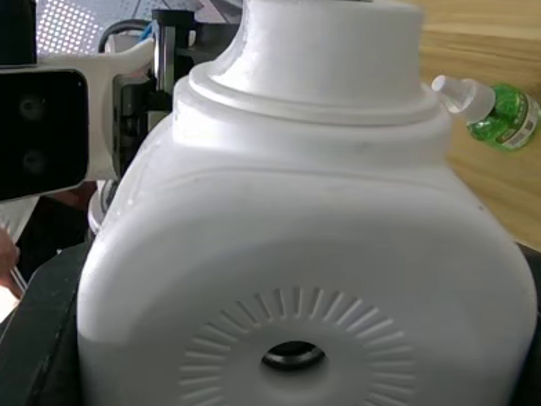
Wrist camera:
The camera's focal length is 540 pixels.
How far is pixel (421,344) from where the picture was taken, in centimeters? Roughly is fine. Looks like 7 cm.
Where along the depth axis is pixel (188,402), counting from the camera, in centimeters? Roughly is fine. The camera is 7 cm from pixel (188,402).
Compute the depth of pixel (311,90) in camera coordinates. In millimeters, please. That's 63 mm.
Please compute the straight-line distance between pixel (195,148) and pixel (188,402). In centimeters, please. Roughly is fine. About 3 cm, straight-line.
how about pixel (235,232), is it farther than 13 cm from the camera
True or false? false
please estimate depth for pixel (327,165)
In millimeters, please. The camera is 63 mm from pixel (327,165).
